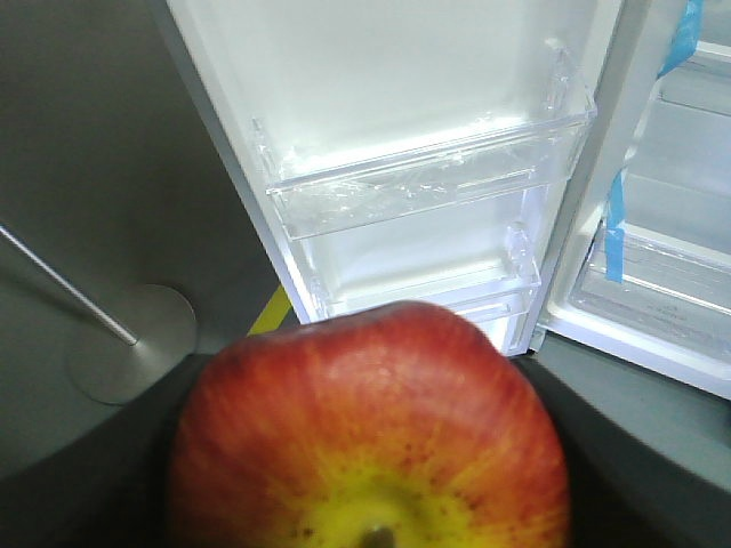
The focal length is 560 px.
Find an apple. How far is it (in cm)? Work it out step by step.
Location: (379, 427)
Endpoints: (178, 424), (552, 424)
Apparent size = 552 - 178 = 374 px
Actual size: about 5.9 cm
Distance = focal length * actual size / apparent size = 560 * 5.9 / 374 = 8.8 cm
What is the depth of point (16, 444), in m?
1.171
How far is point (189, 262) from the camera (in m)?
1.376
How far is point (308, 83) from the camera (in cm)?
46.9
